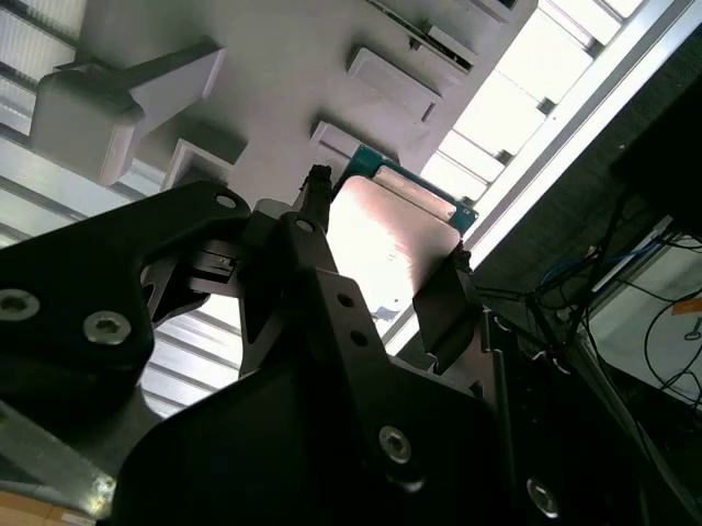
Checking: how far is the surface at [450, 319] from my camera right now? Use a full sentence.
Along the camera's viewing axis, the surface at [450, 319] is 5.1 inches out.
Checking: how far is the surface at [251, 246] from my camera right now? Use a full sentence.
Along the camera's viewing axis, the surface at [251, 246] is 4.1 inches out.
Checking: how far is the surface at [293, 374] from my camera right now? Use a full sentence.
Along the camera's viewing axis, the surface at [293, 374] is 3.0 inches out.
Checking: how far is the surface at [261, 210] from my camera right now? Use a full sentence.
Along the camera's viewing axis, the surface at [261, 210] is 4.6 inches out.
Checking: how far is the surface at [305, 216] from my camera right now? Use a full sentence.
Along the camera's viewing axis, the surface at [305, 216] is 4.4 inches out.
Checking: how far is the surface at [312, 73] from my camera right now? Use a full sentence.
Along the camera's viewing axis, the surface at [312, 73] is 10.2 inches out.
